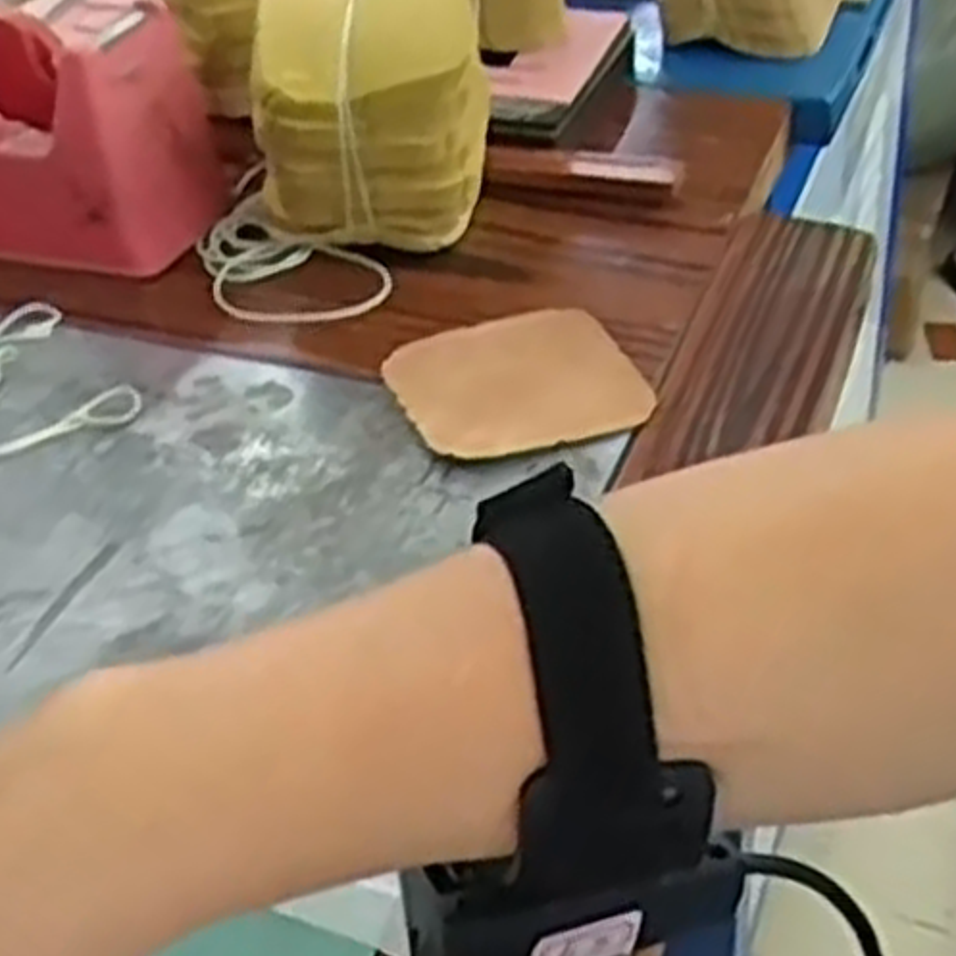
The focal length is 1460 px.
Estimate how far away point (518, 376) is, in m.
0.494
